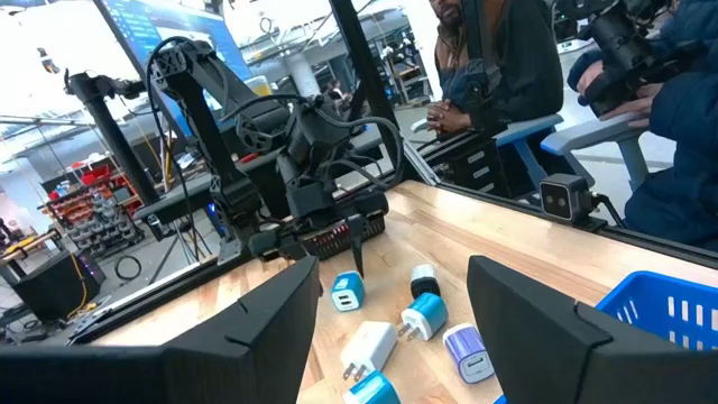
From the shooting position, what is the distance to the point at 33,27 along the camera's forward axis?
11.225ft

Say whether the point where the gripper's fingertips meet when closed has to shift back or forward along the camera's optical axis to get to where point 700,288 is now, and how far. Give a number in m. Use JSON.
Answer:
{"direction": "forward", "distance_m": 0.101}

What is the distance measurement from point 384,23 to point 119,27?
3425 mm

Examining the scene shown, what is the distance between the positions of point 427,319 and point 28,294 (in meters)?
4.382

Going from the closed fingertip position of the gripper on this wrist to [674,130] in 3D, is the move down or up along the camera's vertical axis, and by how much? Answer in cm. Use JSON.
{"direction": "up", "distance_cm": 11.3}

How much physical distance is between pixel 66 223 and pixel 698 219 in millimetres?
4845

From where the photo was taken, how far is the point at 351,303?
42.8 cm

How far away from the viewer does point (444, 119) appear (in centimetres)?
87.4

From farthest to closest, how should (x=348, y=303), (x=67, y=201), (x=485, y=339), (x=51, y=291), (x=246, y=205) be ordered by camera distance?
1. (x=67, y=201)
2. (x=51, y=291)
3. (x=246, y=205)
4. (x=348, y=303)
5. (x=485, y=339)

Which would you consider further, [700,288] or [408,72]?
[408,72]

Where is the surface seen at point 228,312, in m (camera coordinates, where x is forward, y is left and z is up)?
(0.069, 0.026, -0.020)

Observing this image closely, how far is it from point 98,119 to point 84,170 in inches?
138.11

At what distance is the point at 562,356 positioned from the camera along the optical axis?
6.4 centimetres

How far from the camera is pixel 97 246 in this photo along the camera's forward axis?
3913 mm

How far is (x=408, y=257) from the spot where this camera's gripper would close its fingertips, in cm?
39.4

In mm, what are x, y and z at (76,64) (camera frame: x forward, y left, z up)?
(3572, 2838, 1401)

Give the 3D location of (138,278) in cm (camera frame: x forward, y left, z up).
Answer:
(352.3, 218.7, -71.6)

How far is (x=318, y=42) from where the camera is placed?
12.771ft

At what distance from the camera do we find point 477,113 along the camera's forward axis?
0.843 m

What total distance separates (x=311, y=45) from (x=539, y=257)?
3.996 meters

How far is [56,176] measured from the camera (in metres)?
3.673

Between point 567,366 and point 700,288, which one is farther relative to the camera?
point 700,288

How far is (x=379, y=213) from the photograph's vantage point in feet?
1.733

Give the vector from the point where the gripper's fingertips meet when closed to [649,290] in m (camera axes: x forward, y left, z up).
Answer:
(0.125, -0.177, -0.036)

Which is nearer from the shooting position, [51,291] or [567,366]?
[567,366]

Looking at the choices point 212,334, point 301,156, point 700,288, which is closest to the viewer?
point 212,334

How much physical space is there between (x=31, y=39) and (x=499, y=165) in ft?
14.988
